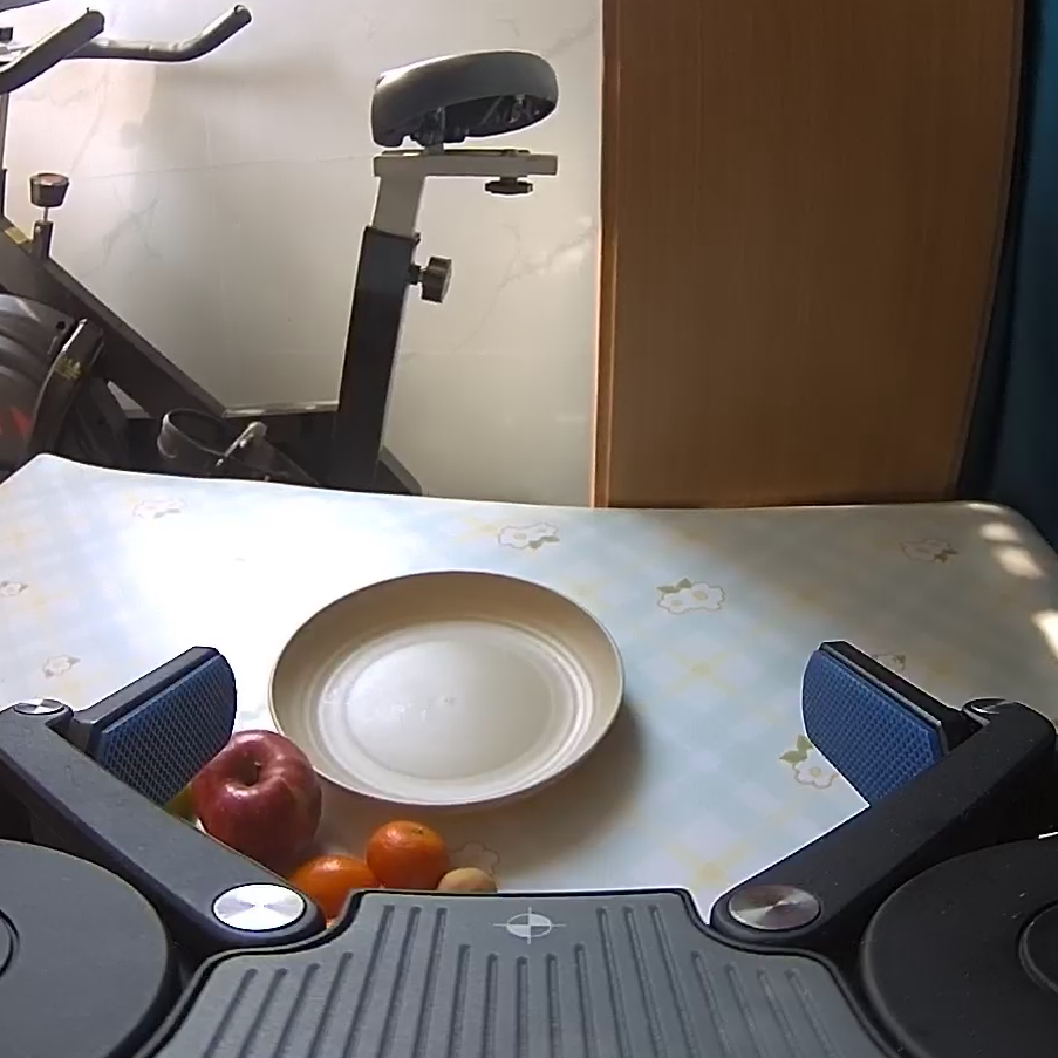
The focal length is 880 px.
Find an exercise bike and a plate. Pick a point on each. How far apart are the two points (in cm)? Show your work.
Exercise bike: at (28, 364), depth ≈ 104.8 cm
Plate: at (425, 688), depth ≈ 48.9 cm
Gap across the image ≈ 66.1 cm
Depth gap = 104.8 − 48.9 = 55.9 cm
Total distance = √(gap across the image² + depth gap²) = √(66.1² + 55.9²) = 86.6 cm
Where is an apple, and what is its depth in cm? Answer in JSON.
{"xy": [256, 793], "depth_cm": 35.4}
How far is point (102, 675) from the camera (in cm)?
49.4
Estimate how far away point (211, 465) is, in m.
0.877
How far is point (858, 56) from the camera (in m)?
0.540
